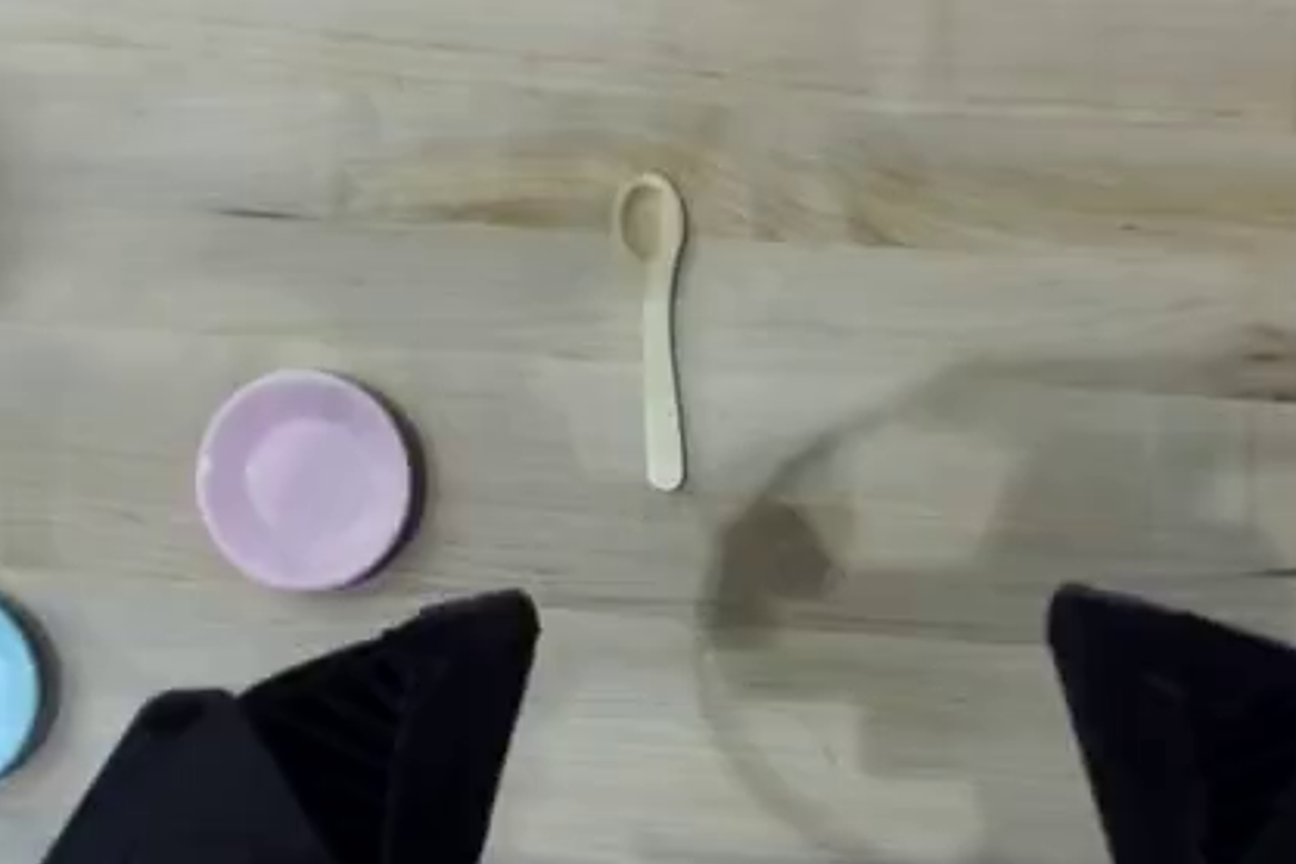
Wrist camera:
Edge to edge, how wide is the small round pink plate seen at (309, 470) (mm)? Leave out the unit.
80
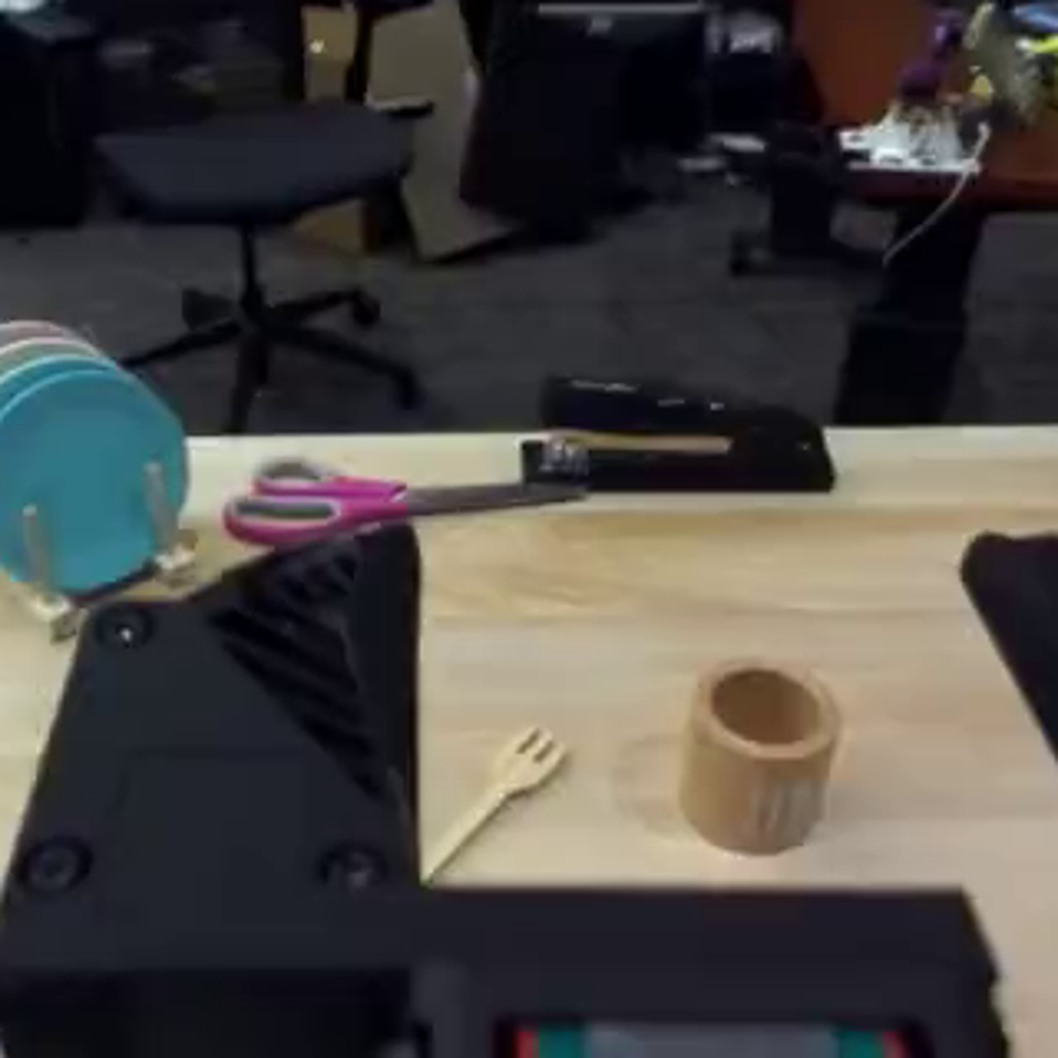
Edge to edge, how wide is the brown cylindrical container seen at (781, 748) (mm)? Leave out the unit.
56
